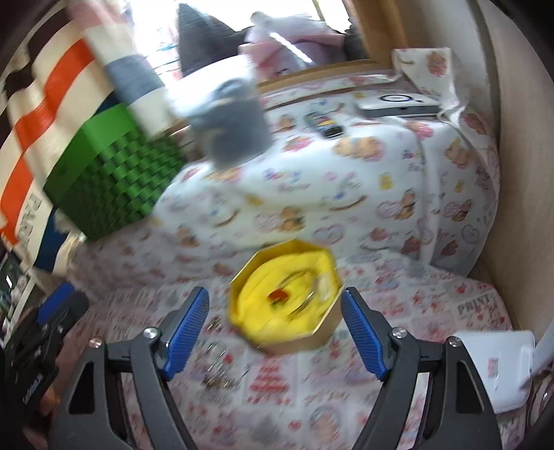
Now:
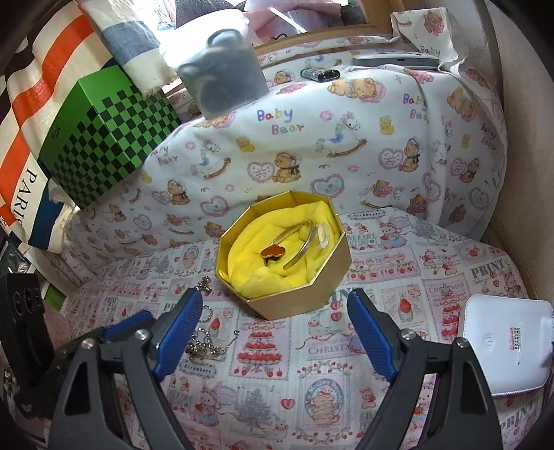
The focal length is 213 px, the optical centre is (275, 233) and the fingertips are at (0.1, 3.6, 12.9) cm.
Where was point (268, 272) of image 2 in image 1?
[275, 315]
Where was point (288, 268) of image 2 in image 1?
[294, 314]
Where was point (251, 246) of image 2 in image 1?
[259, 289]
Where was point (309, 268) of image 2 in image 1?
[312, 313]
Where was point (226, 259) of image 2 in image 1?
[236, 302]
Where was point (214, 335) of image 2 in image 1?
[227, 369]
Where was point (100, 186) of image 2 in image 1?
[110, 225]
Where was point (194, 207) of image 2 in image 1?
[204, 249]
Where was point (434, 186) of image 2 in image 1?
[427, 232]
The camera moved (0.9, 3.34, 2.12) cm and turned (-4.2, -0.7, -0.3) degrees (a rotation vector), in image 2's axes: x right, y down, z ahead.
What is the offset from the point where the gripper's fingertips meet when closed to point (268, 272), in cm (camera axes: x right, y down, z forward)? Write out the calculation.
Same point in image 1: (275, 315)
Lens distortion: too large to triangulate
Depth by eye ~ 14.0 cm
Right of the camera = (x - centre x) * depth / focal length = (268 - 275) * 14.0 / 213 = -0.5 cm
Down from the camera = (y - centre y) * depth / focal length = (272 - 233) * 14.0 / 213 = 2.6 cm
Offset = (right, down, depth) - fingertips = (-0.5, 2.6, 14.0) - (0.1, 3.6, 12.9) = (-0.6, -1.0, 1.1) cm
Between the fingers? maybe
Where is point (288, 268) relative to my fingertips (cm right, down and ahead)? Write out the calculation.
Same point in image 1: (294, 314)
Lens distortion: too large to triangulate
Depth by eye ~ 16.7 cm
Right of the camera = (x - centre x) * depth / focal length = (288 - 275) * 16.7 / 213 = 1.0 cm
Down from the camera = (y - centre y) * depth / focal length = (268 - 233) * 16.7 / 213 = 2.7 cm
Offset = (right, down, depth) - fingertips = (1.0, 2.7, 16.7) - (0.1, 3.6, 12.9) = (0.9, -0.9, 3.8) cm
Between the fingers? no
